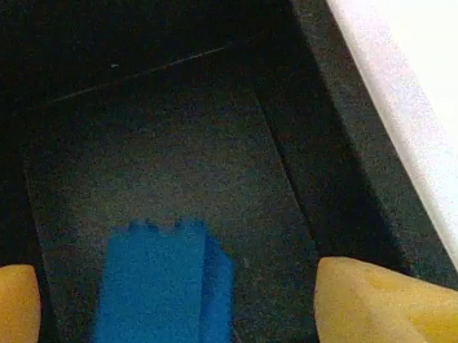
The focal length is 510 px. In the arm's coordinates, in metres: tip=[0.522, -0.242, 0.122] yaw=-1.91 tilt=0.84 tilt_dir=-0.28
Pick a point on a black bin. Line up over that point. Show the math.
Black bin: pixel (158, 73)
Spot straight below the gripper: (194, 298)
Error right in the image ~ -0.012 m
Error up in the image ~ 0.086 m
Image right, in the arm's axes = (cos(yaw), sin(yaw)) = (cos(-1.91), sin(-1.91)) = (-0.333, -0.943)
Image up, in the arm's axes = (-sin(yaw), cos(yaw)) = (0.943, -0.333)
Move = error right * image right + error up * image up = -0.012 * (-0.333, -0.943) + 0.086 * (0.943, -0.333) = (0.085, -0.017) m
Target = tip + move = (0.522, -0.242) + (0.085, -0.017) = (0.607, -0.259) m
Length of the move = sqrt(0.085**2 + (-0.017)**2) = 0.087 m
Lined up to begin with (within 0.02 m)? 0.087 >= 0.02, so no
